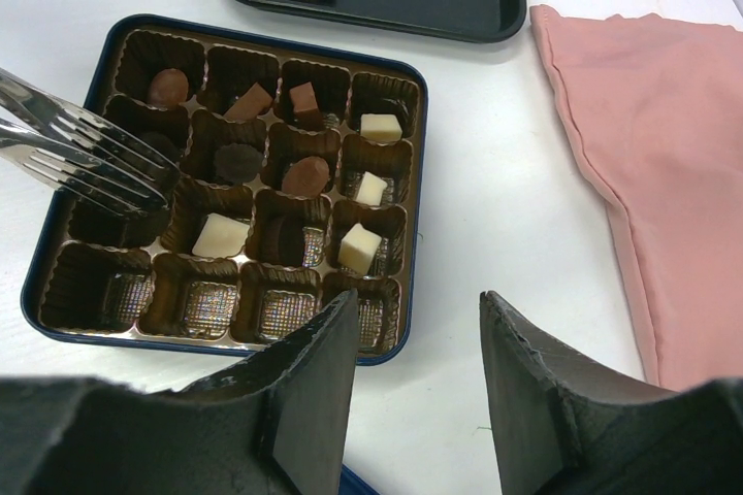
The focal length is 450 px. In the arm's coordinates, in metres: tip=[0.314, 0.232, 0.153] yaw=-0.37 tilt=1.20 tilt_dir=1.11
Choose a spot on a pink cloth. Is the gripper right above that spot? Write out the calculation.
Pink cloth: pixel (712, 112)
Going straight down, the gripper lands at: (373, 338)
Offset right in the picture ~ 0.258 m
Offset up in the picture ~ 0.178 m
Picture right, in the arm's axes = (cos(yaw), sin(yaw)) = (cos(-0.37), sin(-0.37)) = (0.932, -0.362)
Picture up, in the arm's axes = (-sin(yaw), cos(yaw)) = (0.362, 0.932)
Move = offset right * picture right + offset up * picture up = 0.258 * (0.932, -0.362) + 0.178 * (0.362, 0.932) = (0.305, 0.072) m
Target = tip + move = (0.314, 0.232) + (0.305, 0.072) = (0.619, 0.304) m
Distance to move = sqrt(0.305**2 + 0.072**2) = 0.313 m
Lined up (within 0.02 m)? 0.313 >= 0.02, so no
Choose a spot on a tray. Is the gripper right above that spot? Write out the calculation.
Tray: pixel (120, 288)
Going straight down, the gripper lands at: (373, 338)
Offset right in the picture ~ -0.147 m
Offset up in the picture ~ 0.026 m
Picture right, in the arm's axes = (cos(yaw), sin(yaw)) = (cos(-0.37), sin(-0.37)) = (0.932, -0.362)
Picture up, in the arm's axes = (-sin(yaw), cos(yaw)) = (0.362, 0.932)
Move = offset right * picture right + offset up * picture up = -0.147 * (0.932, -0.362) + 0.026 * (0.362, 0.932) = (-0.128, 0.077) m
Target = tip + move = (0.314, 0.232) + (-0.128, 0.077) = (0.186, 0.309) m
Distance to move = sqrt((-0.128)**2 + 0.077**2) = 0.149 m
Lined up (within 0.02 m)? 0.149 >= 0.02, so no
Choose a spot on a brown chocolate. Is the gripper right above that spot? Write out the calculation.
Brown chocolate: pixel (256, 100)
Going straight down, the gripper lands at: (373, 338)
Offset right in the picture ~ -0.081 m
Offset up in the picture ~ 0.146 m
Picture right, in the arm's axes = (cos(yaw), sin(yaw)) = (cos(-0.37), sin(-0.37)) = (0.932, -0.362)
Picture up, in the arm's axes = (-sin(yaw), cos(yaw)) = (0.362, 0.932)
Move = offset right * picture right + offset up * picture up = -0.081 * (0.932, -0.362) + 0.146 * (0.362, 0.932) = (-0.023, 0.165) m
Target = tip + move = (0.314, 0.232) + (-0.023, 0.165) = (0.291, 0.397) m
Distance to move = sqrt((-0.023)**2 + 0.165**2) = 0.167 m
Lined up (within 0.02 m)? 0.167 >= 0.02, so no
